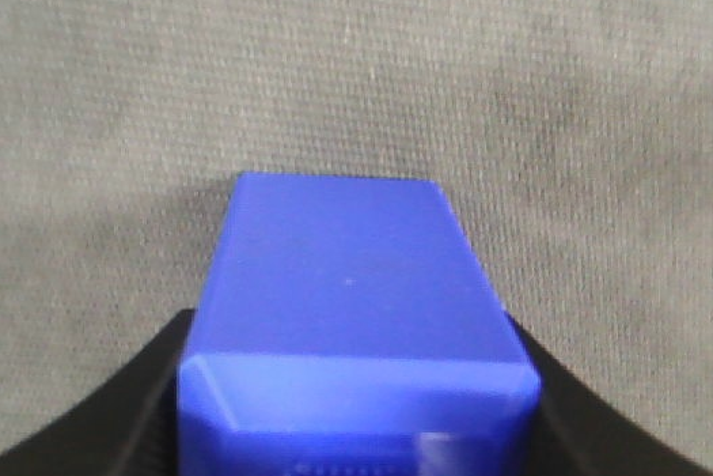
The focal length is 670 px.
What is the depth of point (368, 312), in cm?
10.1
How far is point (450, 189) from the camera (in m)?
0.16
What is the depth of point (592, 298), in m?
0.17
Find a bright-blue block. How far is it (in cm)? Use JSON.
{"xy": [360, 382], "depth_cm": 8.9}
